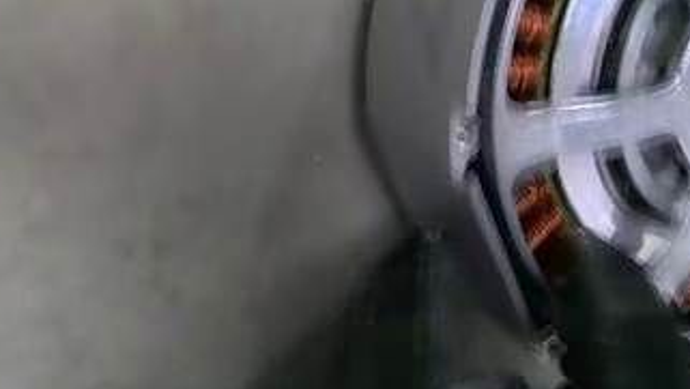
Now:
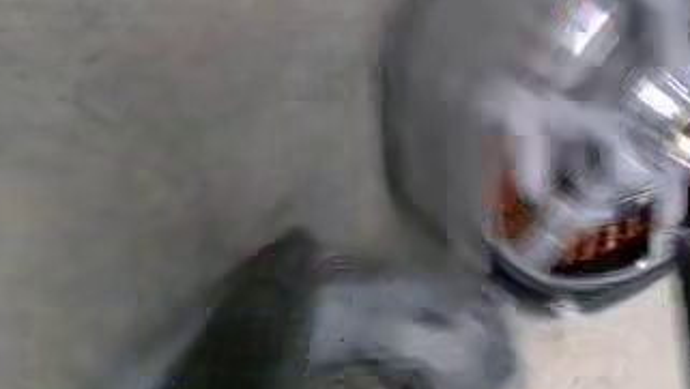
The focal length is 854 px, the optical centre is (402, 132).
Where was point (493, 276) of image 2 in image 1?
on the gripper
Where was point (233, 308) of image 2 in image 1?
on the gripper
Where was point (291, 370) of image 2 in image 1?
on the gripper
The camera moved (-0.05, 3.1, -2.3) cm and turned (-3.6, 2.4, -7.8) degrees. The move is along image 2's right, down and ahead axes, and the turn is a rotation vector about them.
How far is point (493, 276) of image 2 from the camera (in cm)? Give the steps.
Match in image 1: it moves with the camera, so can't triangulate
Depth by eye: about 12.3 cm
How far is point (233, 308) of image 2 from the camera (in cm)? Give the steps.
Match in image 1: it moves with the camera, so can't triangulate
Depth by eye: about 8.2 cm
